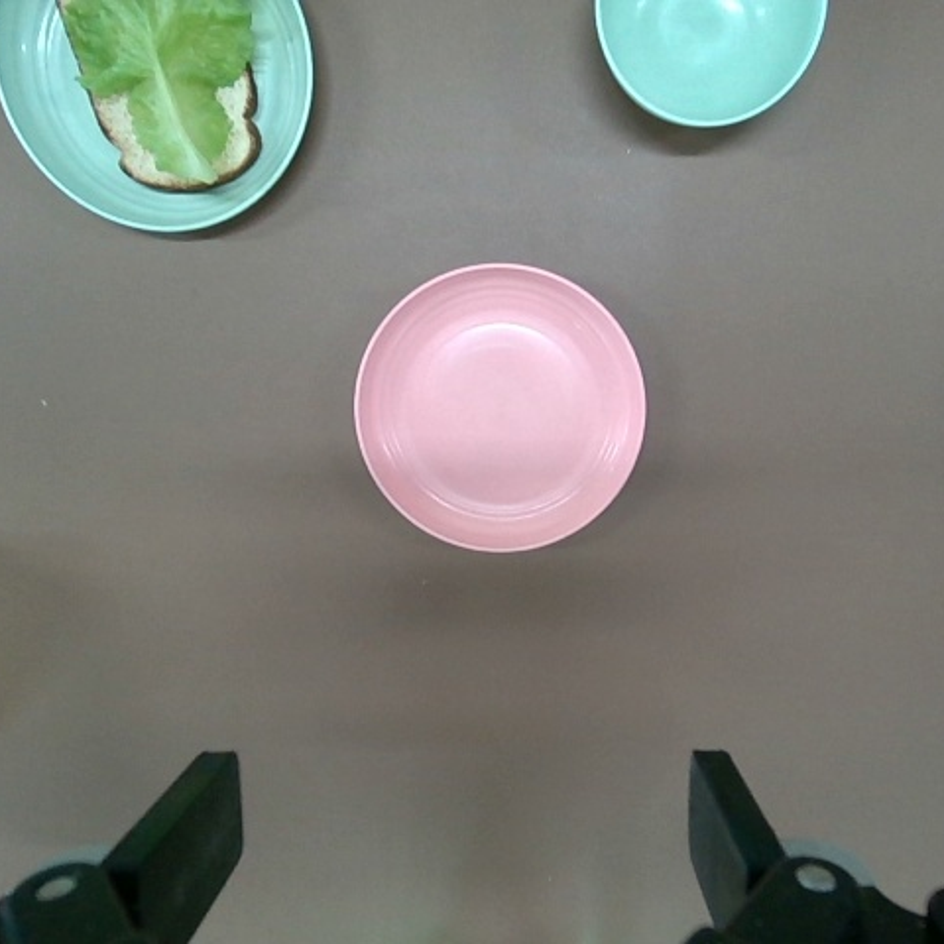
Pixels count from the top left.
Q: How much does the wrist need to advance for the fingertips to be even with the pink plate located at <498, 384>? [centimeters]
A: 38.1 cm.
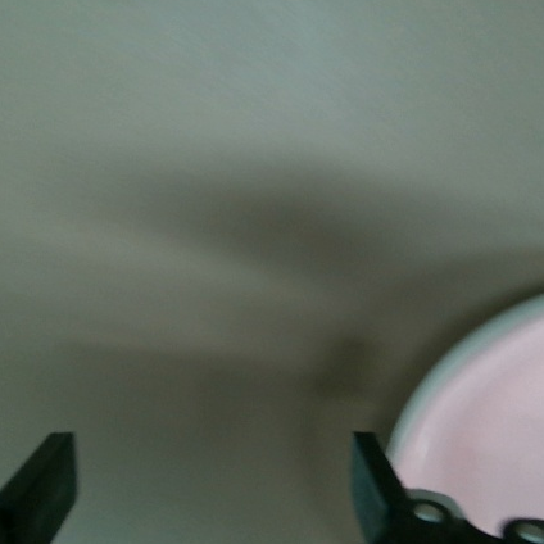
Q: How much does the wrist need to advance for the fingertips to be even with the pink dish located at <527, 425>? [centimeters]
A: 5.4 cm.
